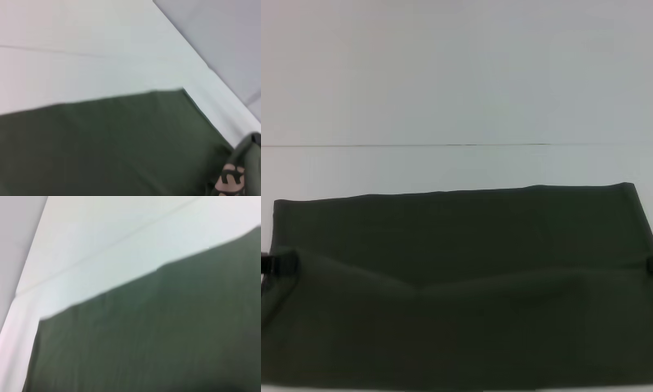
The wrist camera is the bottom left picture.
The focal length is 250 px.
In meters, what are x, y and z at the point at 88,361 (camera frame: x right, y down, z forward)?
(-0.073, 0.108, 0.401)

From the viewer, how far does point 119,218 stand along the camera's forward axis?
533 mm

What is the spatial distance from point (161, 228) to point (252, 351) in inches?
9.96

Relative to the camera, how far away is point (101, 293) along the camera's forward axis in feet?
1.541

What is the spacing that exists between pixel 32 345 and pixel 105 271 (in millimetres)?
285

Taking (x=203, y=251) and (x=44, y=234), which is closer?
(x=203, y=251)

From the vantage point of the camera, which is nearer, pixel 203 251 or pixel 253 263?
pixel 253 263

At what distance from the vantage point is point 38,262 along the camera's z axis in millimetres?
824

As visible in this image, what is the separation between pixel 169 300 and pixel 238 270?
90mm

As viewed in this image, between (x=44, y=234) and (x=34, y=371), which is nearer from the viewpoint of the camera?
(x=34, y=371)

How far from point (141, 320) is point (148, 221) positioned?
0.198m

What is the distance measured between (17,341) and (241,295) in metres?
0.625

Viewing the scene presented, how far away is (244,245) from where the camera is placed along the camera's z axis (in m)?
0.275

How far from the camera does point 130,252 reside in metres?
0.451

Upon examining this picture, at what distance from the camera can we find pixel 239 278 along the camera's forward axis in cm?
26.3

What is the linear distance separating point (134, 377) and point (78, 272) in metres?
0.340

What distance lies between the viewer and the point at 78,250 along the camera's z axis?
63.1 centimetres

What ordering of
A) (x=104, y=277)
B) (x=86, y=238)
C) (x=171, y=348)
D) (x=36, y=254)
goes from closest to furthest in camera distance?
1. (x=171, y=348)
2. (x=104, y=277)
3. (x=86, y=238)
4. (x=36, y=254)

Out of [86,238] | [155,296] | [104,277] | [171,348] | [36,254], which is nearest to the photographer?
[171,348]

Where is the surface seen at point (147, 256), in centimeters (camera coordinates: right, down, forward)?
(2.4, -6.3, 40.8)

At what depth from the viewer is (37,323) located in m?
0.641

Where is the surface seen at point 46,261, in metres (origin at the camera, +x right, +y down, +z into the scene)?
(-0.267, -0.102, 0.770)

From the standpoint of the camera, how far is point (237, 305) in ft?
0.830
